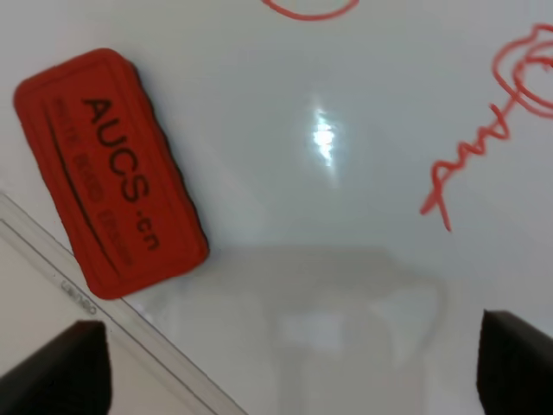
From the camera's view, is it false that the eraser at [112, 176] is to the left of the gripper?
No.
If each half of the frame held a separate inventory, which half's inventory, left or right, would be missing the scribble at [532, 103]?
Left.
Would the centre of the photo get closer to the eraser if the eraser were nudged slightly leftward?
No.
